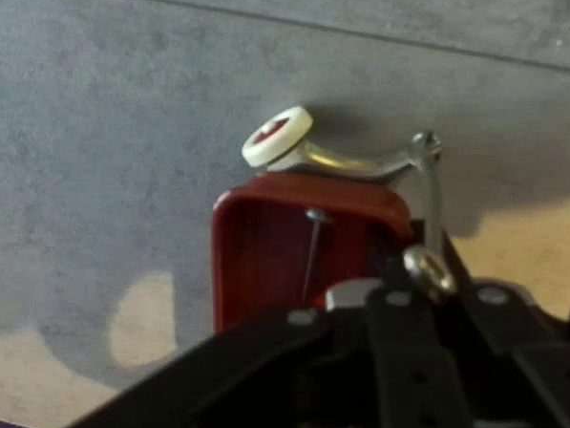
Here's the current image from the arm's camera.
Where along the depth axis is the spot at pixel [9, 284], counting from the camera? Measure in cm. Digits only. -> 27.0
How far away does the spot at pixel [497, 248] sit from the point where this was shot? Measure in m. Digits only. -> 0.208
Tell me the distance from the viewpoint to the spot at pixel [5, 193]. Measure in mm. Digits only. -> 240
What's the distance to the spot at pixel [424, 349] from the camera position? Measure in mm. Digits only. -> 106
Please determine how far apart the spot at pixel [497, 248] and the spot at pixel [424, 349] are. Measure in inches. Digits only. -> 4.4
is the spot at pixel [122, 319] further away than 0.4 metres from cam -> nope
